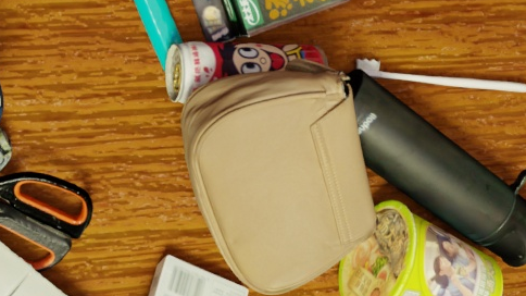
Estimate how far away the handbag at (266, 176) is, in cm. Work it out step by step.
Edge pixels: (247, 73), (297, 288)
Physical size ≈ 18.7 cm
Size in pixels = sqrt((297 - 247)^2 + (288 - 73)^2) = 221 px
Focal length ≈ 1000 px
Depth = focal length * physical size / size in pixels = 1000 * 18.7 / 221 = 84.6 cm
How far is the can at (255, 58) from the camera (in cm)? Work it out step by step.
Edge pixels: (167, 88), (319, 48)
Physical size ≈ 13.6 cm
Size in pixels = sqrt((319 - 167)^2 + (88 - 48)^2) = 157 px
Depth = focal length * physical size / size in pixels = 1000 * 13.6 / 157 = 86.6 cm
